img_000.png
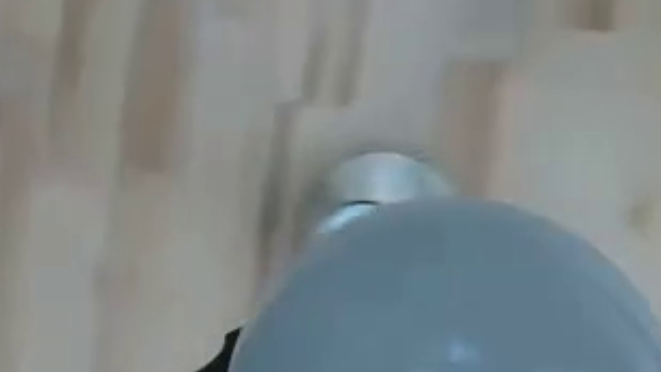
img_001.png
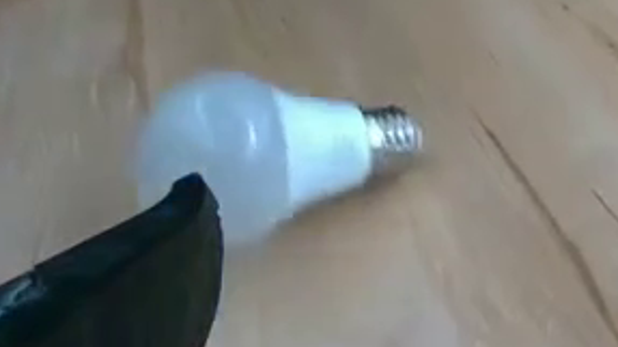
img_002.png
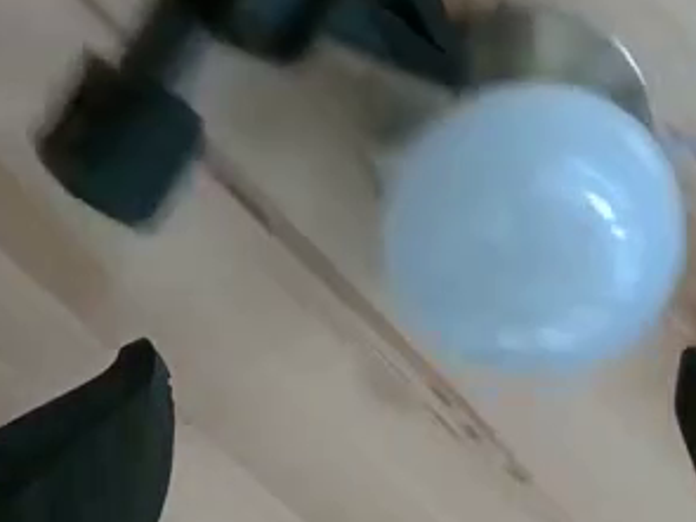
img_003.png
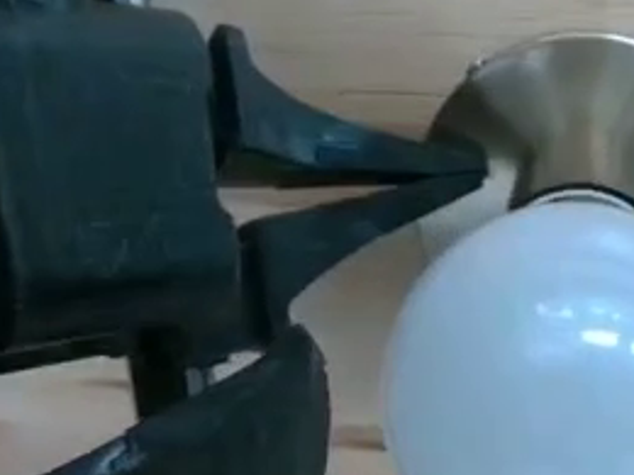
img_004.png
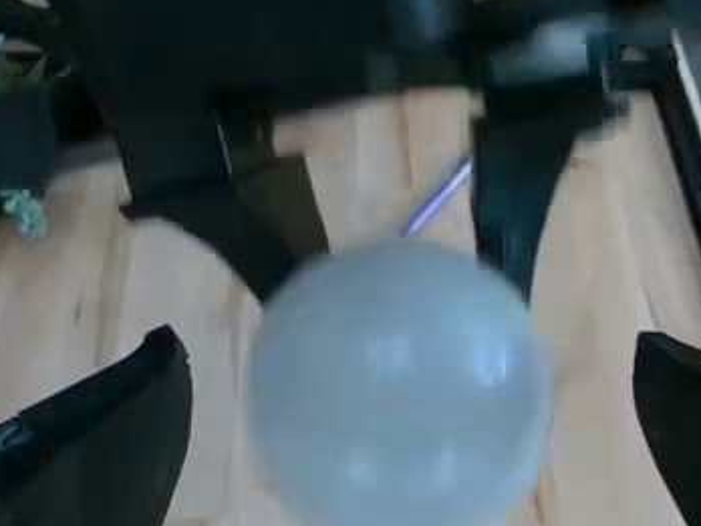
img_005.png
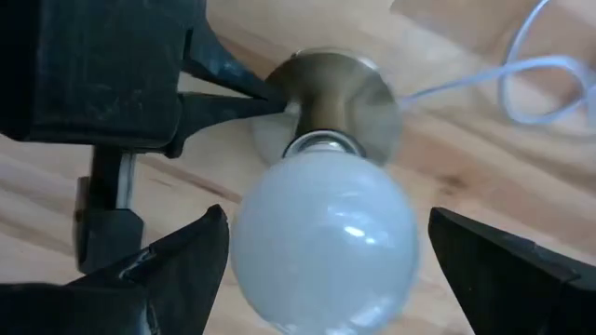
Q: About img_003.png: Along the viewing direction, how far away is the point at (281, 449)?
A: around 0.091 m
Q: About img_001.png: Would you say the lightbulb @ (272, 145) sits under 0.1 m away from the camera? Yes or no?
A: no
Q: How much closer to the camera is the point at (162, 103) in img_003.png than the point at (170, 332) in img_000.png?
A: 0.269 m
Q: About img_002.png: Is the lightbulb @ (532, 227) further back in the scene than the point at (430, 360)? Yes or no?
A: no
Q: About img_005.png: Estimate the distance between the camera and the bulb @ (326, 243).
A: around 0.086 m
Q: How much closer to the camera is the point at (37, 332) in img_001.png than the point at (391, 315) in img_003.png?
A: 0.199 m
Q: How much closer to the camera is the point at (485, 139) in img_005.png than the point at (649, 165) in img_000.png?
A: 0.136 m
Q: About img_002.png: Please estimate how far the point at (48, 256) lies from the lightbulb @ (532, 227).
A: around 0.239 m
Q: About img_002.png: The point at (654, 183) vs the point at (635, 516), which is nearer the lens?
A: the point at (654, 183)
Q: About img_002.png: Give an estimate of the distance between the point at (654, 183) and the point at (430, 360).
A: around 0.172 m
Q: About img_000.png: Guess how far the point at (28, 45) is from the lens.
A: around 0.426 m
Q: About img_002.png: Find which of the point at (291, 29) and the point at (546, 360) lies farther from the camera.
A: the point at (291, 29)
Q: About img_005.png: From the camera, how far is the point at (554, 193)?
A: around 0.228 m
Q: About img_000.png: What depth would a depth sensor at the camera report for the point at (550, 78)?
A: around 0.363 m
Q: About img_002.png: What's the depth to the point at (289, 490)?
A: around 0.338 m
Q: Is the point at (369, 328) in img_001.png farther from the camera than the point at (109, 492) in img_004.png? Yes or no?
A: yes
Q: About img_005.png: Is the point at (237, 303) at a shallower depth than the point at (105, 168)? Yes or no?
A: no
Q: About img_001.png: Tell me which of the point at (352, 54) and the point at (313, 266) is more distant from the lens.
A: the point at (352, 54)
